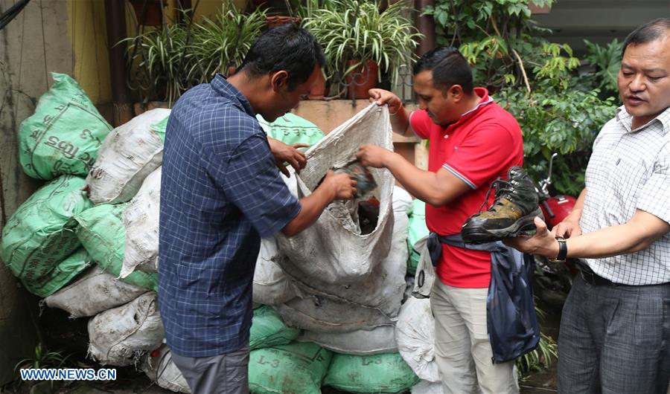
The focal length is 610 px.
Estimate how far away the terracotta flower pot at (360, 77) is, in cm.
421.9
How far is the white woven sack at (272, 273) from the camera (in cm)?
301.8
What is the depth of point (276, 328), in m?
3.344
